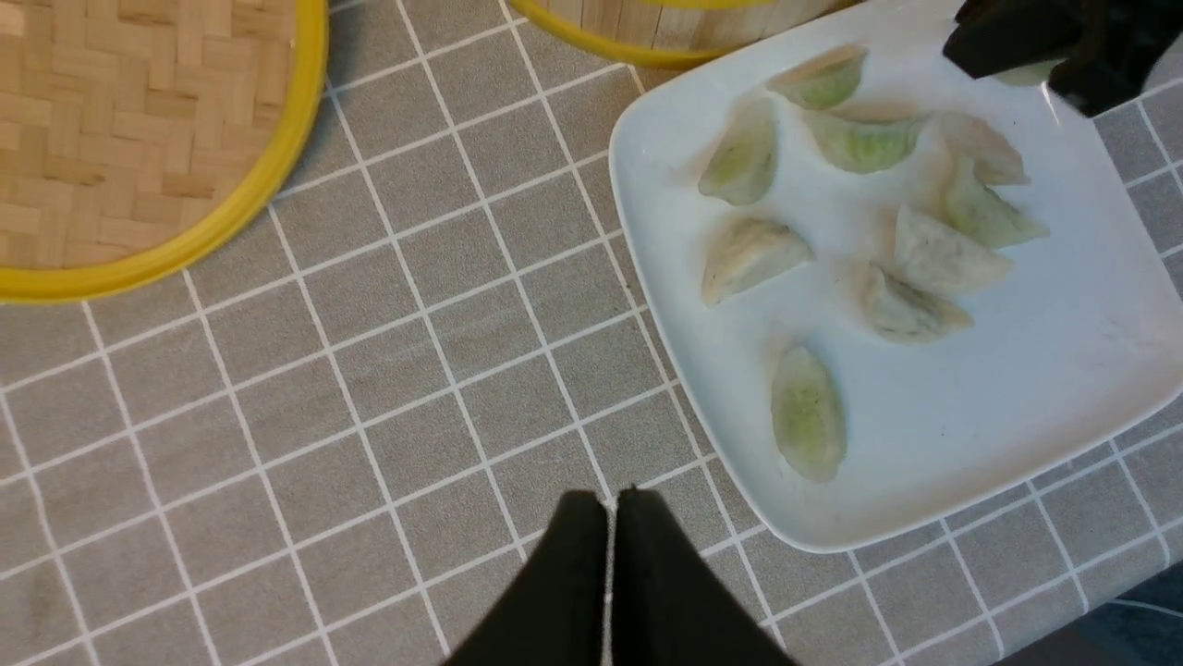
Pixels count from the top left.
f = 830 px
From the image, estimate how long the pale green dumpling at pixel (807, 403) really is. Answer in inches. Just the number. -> 2.5
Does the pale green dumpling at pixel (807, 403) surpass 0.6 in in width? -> Yep
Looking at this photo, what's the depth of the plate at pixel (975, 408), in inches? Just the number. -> 15.8
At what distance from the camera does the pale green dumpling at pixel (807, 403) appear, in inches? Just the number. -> 15.0
